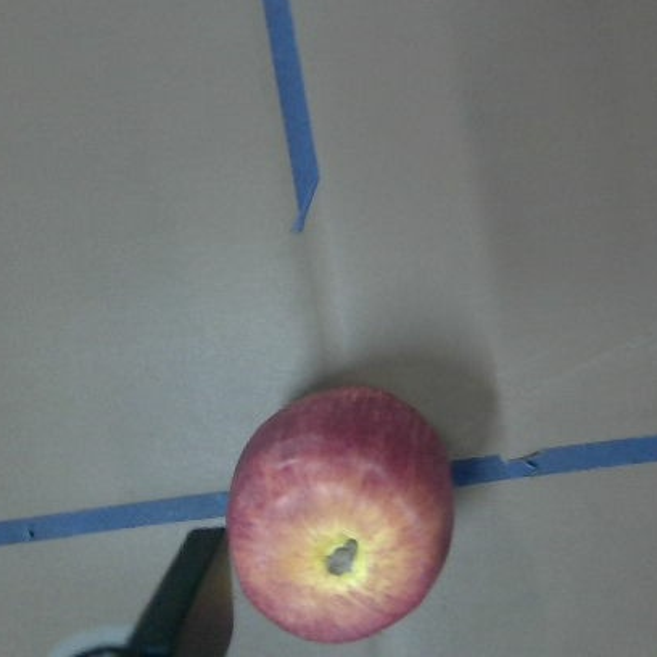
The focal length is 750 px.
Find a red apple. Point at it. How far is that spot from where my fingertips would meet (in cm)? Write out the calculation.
Where the fingertips would meet: pixel (452, 540), depth ~ 16.0 cm
Red apple: pixel (338, 512), depth ~ 22.7 cm
Ahead = object depth - fingertip depth = 22.7 - 16.0 = 6.7 cm
Right of the fingertips ~ -3.0 cm
Down from the fingertips ~ 1.6 cm
Total distance = sqrt(ahead**2 + right**2 + down**2) = sqrt(6.7**2 + (-3.0)**2 + 1.6**2) = 7.5 cm
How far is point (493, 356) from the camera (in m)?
0.28
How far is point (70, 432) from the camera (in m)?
0.30
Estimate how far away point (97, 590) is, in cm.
30.2
